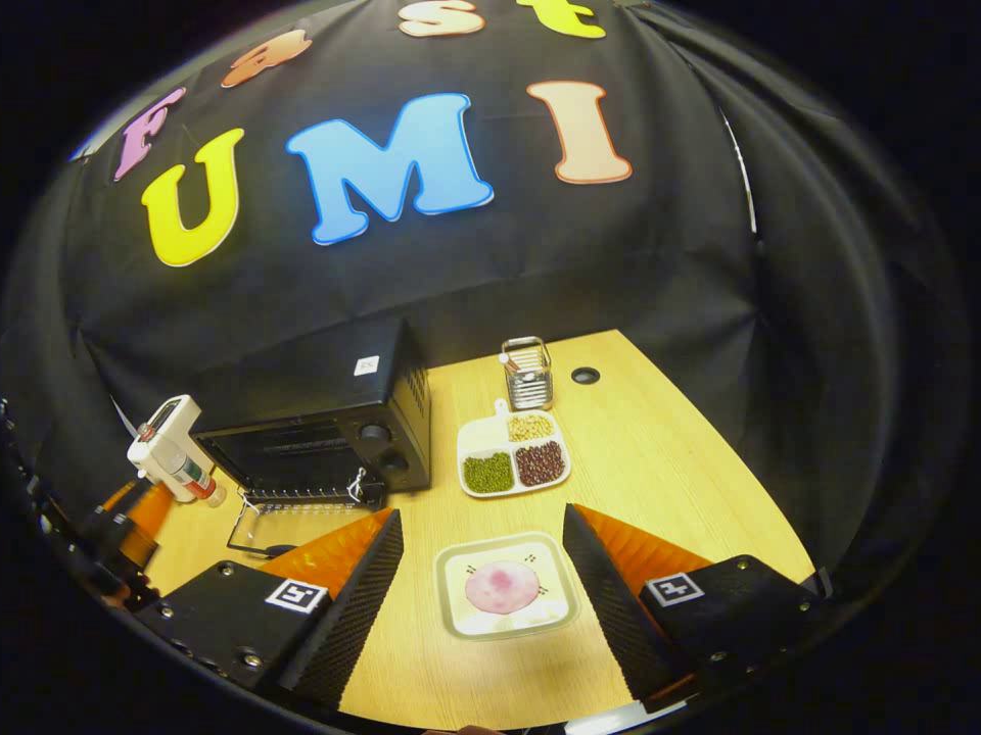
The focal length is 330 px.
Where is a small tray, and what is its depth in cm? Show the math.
Location: (482, 435)
Edges: (457, 456), (562, 435)
Span in the image = √((562 - 457)² + (456 - 435)²) = 107 px
Physical span ≈ 16.4 cm
Distance = focal length · physical span / span in the image = 330 · 16.4 / 107 = 50.6 cm
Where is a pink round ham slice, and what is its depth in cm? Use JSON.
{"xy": [501, 583], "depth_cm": 29.6}
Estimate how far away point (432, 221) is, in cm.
51.1
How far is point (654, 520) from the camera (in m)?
0.326
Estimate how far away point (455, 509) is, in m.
0.412
